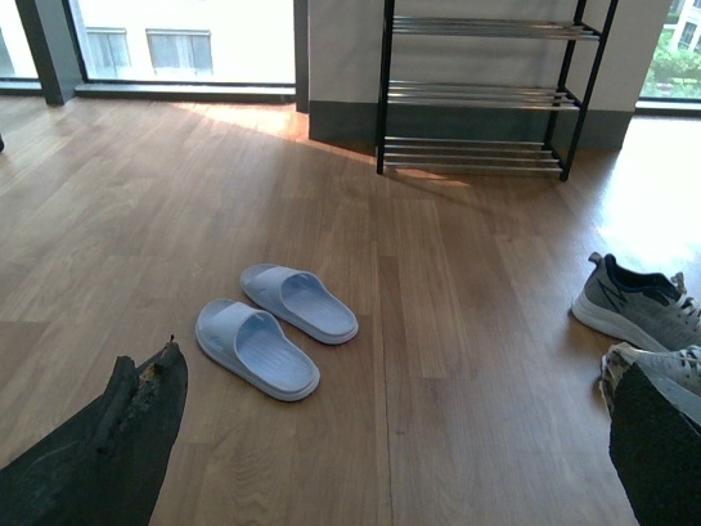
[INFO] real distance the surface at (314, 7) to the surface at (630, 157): 0.98 meters.
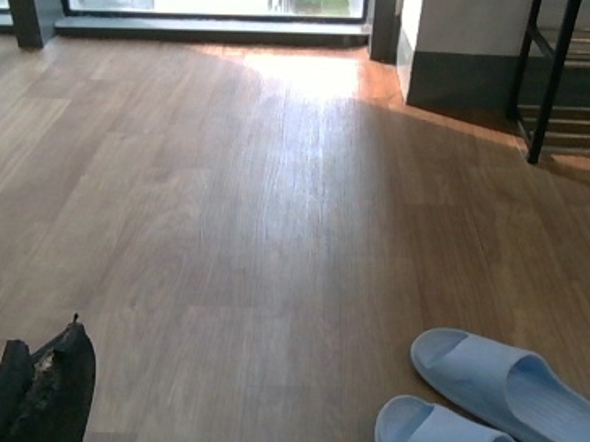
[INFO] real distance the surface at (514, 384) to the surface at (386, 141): 0.61 meters.
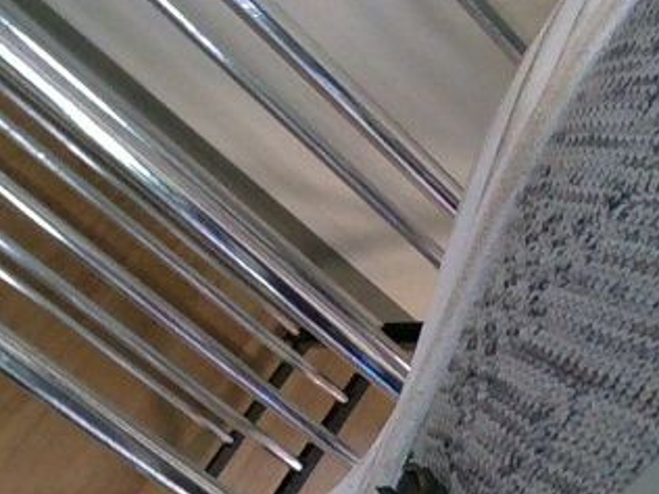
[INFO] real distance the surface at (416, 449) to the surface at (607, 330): 0.03 meters.
